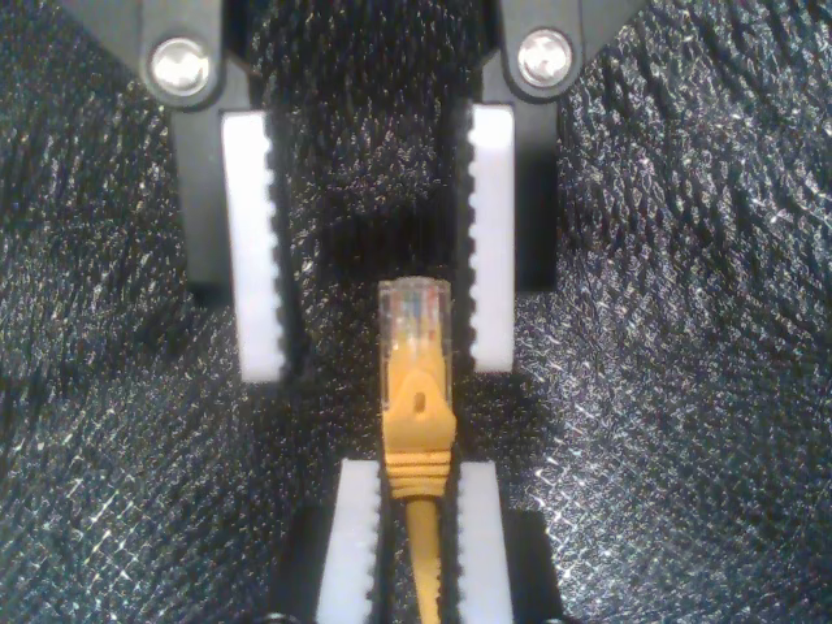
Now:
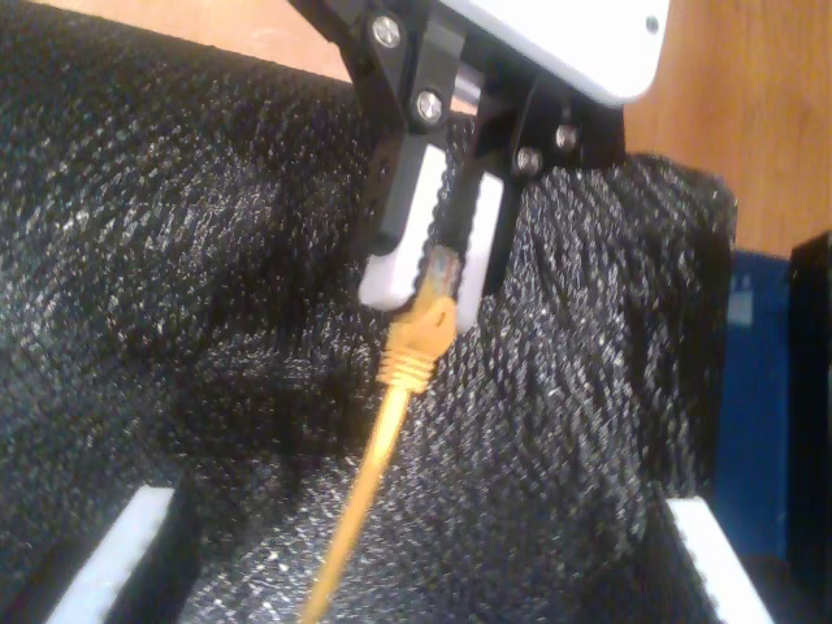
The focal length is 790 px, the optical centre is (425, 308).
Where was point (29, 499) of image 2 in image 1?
[188, 494]
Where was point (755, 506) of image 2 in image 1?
out of view
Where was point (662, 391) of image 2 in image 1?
out of view
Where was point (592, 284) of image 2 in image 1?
[795, 57]
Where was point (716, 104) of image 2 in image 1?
out of view
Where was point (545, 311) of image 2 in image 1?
[737, 113]
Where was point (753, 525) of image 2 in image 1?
out of view
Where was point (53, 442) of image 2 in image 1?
[196, 427]
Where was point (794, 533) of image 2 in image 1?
out of view
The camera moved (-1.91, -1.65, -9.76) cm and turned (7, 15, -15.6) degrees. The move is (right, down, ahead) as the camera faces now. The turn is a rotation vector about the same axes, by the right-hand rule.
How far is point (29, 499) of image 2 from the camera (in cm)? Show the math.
Match in image 1: (188, 494)
Lens distortion: small
Corrected for the turn = (188, 494) rotated by (-7, -15, 15.6) degrees = (-140, 517)
Shift in x = -140 - 29 = -169 px
Pixels from centre = -140 - 425 = -565 px
Depth = (focal length * move right - pixels from centre * move ahead) / shift = (790 * (-1.91) - (-565) * (-9.76)) / (-169) = (-1508.9 - 5514.4) / (-169) = -7023.3 / (-169) = 41.6 cm
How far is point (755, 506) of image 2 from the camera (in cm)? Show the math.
Match in image 1: out of view, so can't triangulate
Estimated depth ~ 56.1 cm
